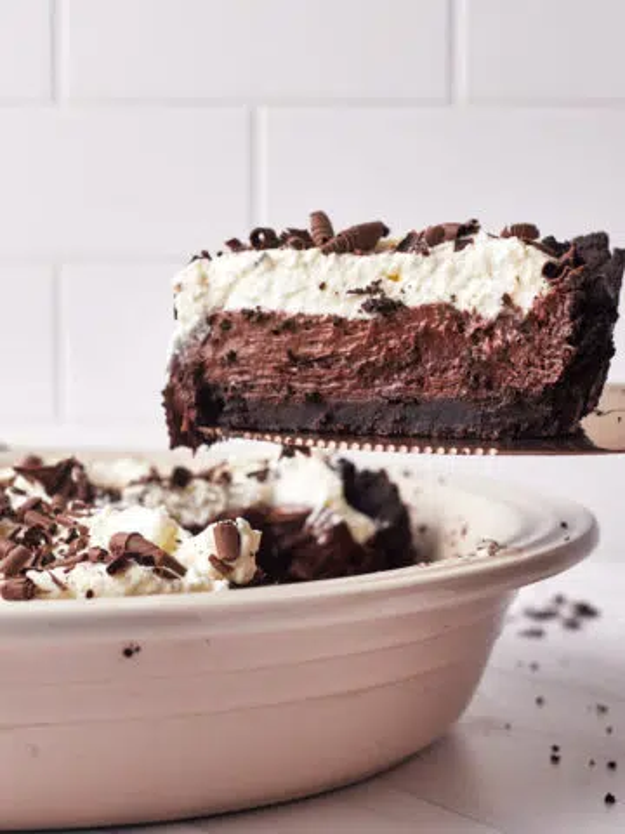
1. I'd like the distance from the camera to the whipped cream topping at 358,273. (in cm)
About 51.2 centimeters.
